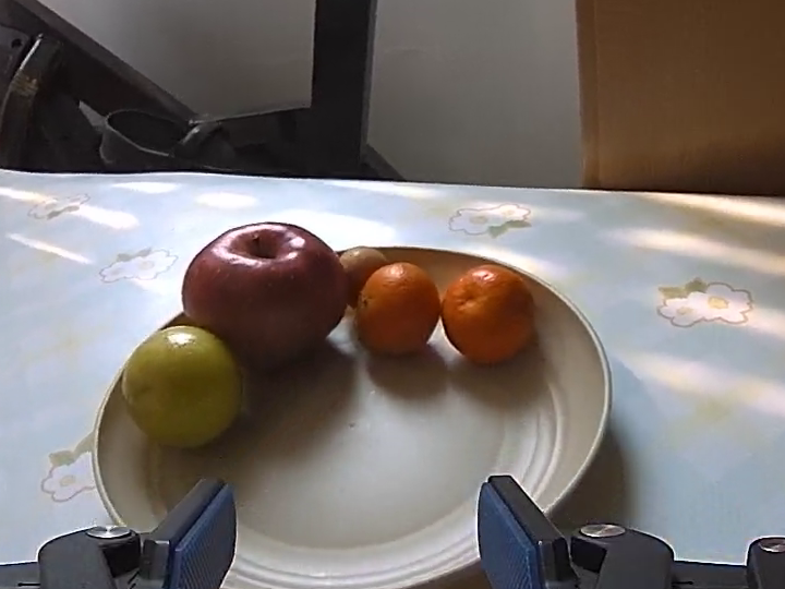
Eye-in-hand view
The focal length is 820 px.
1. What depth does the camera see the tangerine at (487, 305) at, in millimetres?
About 323 millimetres.
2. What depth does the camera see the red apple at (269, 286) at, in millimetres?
About 324 millimetres.
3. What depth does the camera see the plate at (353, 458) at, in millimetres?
About 307 millimetres.
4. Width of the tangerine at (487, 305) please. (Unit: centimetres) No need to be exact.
About 4 centimetres.
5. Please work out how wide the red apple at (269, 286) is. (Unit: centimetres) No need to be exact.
About 6 centimetres.
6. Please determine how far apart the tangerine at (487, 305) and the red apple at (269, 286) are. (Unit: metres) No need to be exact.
About 0.09 metres.
